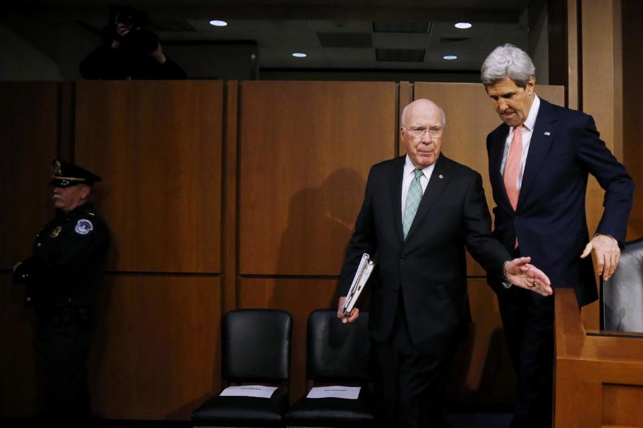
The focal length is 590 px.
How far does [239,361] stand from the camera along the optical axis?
3609 millimetres

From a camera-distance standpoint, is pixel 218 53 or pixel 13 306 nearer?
pixel 13 306

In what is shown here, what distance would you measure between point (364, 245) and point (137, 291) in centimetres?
181

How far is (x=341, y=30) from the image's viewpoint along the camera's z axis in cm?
743

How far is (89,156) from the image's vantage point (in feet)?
13.1

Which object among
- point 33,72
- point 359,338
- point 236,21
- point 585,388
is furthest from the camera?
point 236,21

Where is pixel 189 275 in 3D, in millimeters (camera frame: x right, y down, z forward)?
(-880, 410, 3951)

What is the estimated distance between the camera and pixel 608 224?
2184 millimetres

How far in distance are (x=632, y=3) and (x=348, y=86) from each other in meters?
2.05

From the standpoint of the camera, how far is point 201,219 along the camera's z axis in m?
3.95

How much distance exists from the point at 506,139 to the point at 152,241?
96.2 inches

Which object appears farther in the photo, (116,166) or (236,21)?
(236,21)

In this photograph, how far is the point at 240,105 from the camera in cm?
398

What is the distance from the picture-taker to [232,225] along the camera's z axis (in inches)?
155

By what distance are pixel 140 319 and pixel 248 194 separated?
1106 mm

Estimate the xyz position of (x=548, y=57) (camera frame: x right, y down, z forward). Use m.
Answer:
(1.72, -1.19, 4.49)

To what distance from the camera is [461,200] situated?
2.67 m

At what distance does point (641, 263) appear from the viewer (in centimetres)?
255

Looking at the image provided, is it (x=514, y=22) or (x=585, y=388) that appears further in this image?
(x=514, y=22)

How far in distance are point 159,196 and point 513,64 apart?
2498 millimetres

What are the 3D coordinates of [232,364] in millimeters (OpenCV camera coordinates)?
(-546, 919, 3611)

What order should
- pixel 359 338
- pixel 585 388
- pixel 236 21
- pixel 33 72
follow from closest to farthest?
pixel 585 388
pixel 359 338
pixel 33 72
pixel 236 21

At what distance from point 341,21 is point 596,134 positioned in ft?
15.9
